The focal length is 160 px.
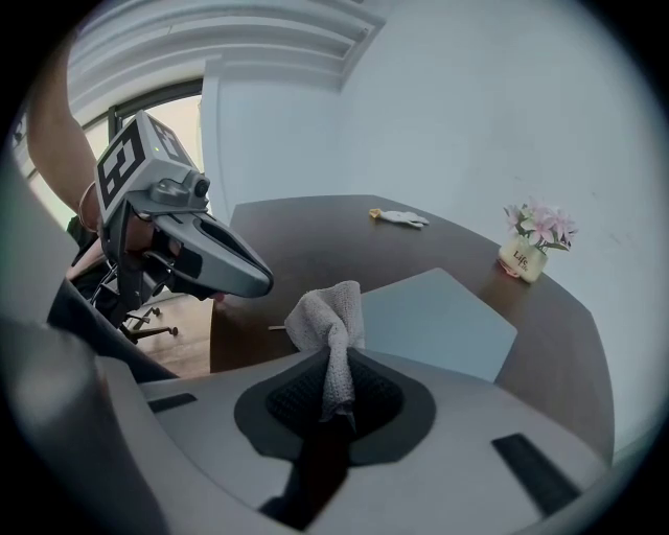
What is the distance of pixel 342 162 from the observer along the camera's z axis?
1.175 meters

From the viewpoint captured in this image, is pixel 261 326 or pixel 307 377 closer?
pixel 307 377

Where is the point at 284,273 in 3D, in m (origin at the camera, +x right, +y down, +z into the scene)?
(-0.076, 0.006, 0.232)

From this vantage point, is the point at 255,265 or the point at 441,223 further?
the point at 441,223

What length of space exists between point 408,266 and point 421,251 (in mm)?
90

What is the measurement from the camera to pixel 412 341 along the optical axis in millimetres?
134

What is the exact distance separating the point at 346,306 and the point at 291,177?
4.444 ft

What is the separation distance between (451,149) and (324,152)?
101.7 centimetres

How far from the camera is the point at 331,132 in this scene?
3.608ft

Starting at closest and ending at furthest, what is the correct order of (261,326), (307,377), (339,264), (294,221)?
(307,377), (261,326), (339,264), (294,221)

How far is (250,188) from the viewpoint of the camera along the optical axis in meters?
1.084

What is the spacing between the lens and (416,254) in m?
0.307

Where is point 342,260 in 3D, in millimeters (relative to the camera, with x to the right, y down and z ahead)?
(12, -14, 270)

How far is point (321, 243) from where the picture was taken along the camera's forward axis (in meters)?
0.320

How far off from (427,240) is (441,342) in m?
0.314

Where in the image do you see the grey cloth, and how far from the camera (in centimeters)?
[326,311], 12.9 centimeters

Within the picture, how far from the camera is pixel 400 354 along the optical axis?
0.401 feet

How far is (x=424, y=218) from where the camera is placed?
1.733ft
